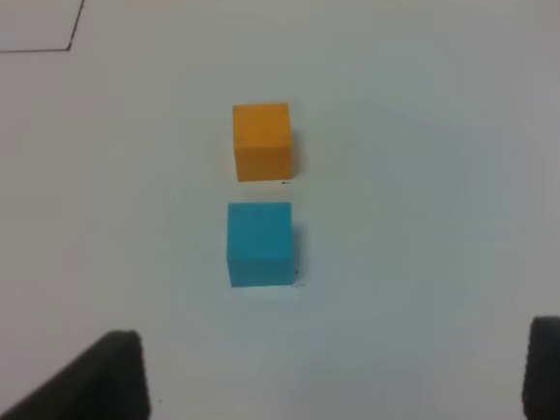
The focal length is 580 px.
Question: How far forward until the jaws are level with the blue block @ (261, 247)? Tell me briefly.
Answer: 22.2 cm ahead.

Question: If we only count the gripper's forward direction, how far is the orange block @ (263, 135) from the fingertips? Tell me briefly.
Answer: Approximately 30.0 cm.

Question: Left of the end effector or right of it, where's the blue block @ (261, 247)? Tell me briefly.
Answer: Left, no doubt.

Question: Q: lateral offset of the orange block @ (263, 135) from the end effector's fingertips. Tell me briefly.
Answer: Estimate: 3.5 cm left.

